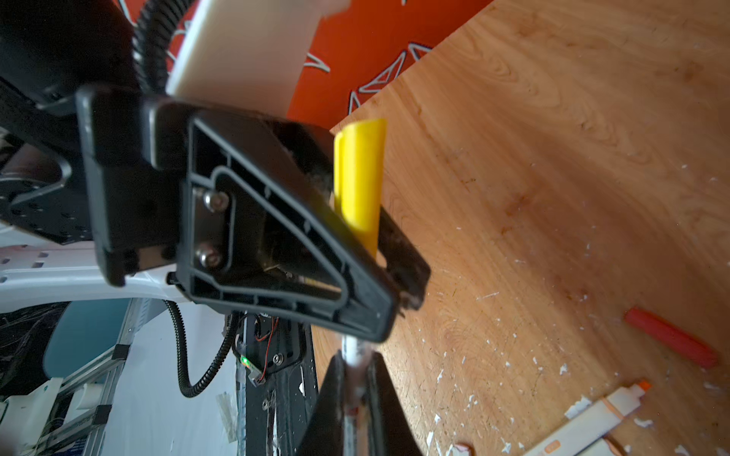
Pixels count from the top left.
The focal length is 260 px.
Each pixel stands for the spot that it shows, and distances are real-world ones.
Give an estimate of the distance between point (334, 102) and point (596, 314). 50.3 centimetres
What's the camera's distance to point (165, 412)? 42.2 centimetres
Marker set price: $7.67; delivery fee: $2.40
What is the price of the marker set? The marker set costs $7.67.
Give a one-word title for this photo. Gripping
how far away is the white pen at (352, 349) from the camera in this shot 7.7 centimetres
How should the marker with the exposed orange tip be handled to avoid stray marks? Keep its tip off surfaces
dist the white pen at (352, 349) to point (292, 361)? 29.4 centimetres
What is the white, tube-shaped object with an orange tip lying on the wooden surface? An uncapped orange marker
